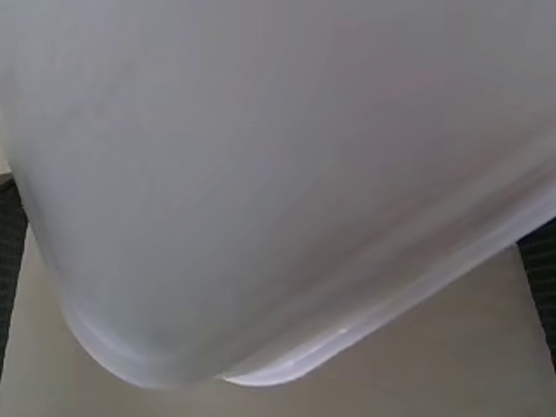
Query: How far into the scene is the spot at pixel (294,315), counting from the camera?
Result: around 2.9 inches
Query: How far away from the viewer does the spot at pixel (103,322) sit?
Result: around 3.4 inches
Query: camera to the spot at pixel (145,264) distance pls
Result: around 3.3 inches
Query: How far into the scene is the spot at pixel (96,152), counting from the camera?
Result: around 3.3 inches
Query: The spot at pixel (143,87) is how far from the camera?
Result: around 3.3 inches
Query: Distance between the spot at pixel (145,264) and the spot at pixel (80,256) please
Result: around 0.3 inches
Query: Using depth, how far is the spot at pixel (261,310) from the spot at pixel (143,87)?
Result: around 1.2 inches
